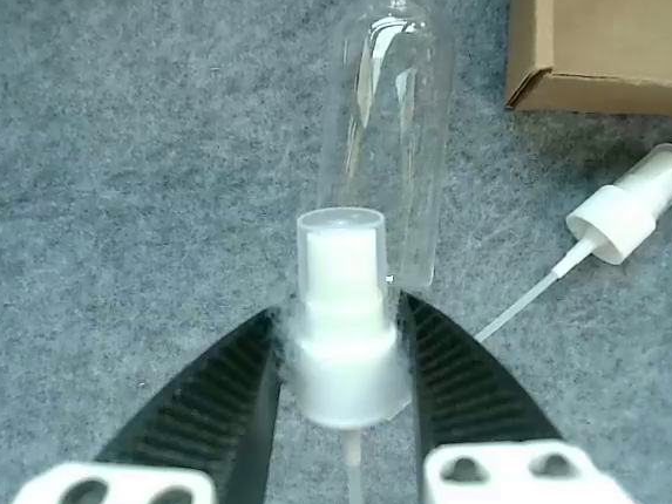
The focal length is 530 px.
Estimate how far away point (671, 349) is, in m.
0.190
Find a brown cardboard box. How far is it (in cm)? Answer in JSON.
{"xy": [609, 29], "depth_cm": 19.0}
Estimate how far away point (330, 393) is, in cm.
11.8
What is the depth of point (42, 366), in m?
0.215
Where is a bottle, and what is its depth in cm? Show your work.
Location: (393, 61)
Edges: (325, 115), (446, 126)
Span in the image = √((446 - 325)² + (126 - 115)²) = 121 px
Real span ≈ 4.6 cm
Depth = focal length × real span / span in the image = 530 × 4.6 / 121 = 20.1 cm
